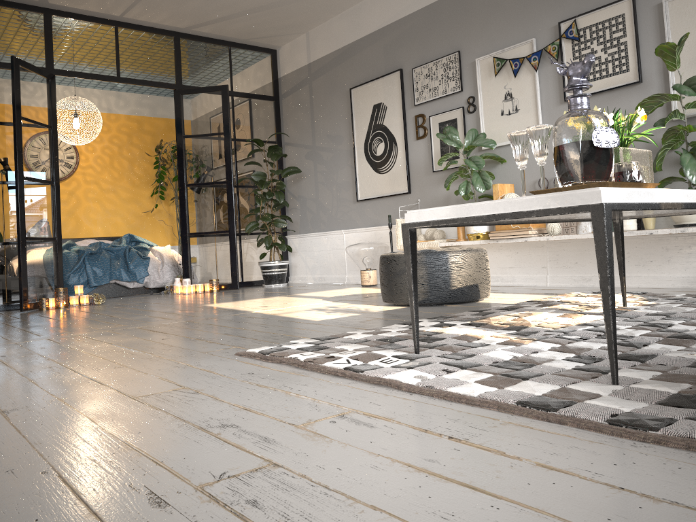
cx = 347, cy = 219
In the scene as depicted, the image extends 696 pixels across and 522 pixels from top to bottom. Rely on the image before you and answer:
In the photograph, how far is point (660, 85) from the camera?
4.01 m

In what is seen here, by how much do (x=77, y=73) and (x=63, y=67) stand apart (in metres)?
0.13

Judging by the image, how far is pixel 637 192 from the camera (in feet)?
5.32

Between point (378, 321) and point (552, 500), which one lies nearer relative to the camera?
point (552, 500)

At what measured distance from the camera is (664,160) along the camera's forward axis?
13.1ft

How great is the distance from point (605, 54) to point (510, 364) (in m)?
3.24

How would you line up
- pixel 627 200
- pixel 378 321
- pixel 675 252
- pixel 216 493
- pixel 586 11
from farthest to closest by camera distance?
pixel 586 11 → pixel 675 252 → pixel 378 321 → pixel 627 200 → pixel 216 493

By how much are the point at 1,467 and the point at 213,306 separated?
354 cm

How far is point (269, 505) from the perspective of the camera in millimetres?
943

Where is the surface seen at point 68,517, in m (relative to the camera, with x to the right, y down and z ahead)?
(-0.44, 0.47, 0.94)

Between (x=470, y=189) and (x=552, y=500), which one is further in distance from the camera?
(x=470, y=189)

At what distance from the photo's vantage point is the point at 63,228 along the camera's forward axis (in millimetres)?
8489

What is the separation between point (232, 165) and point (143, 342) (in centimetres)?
403

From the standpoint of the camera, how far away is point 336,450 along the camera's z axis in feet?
3.86

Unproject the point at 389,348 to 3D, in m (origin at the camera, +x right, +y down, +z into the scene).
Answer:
(0.15, 0.46, 2.17)

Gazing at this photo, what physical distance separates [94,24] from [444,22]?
3674 mm

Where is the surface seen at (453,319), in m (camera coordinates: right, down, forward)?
(0.50, 0.48, 2.87)

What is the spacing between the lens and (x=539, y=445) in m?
1.13

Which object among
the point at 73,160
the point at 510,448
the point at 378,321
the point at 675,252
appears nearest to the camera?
the point at 510,448

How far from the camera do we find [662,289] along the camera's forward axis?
3.86 metres

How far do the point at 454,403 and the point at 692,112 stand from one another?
327cm

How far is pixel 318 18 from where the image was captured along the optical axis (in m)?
6.80

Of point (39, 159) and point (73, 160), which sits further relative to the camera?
point (73, 160)
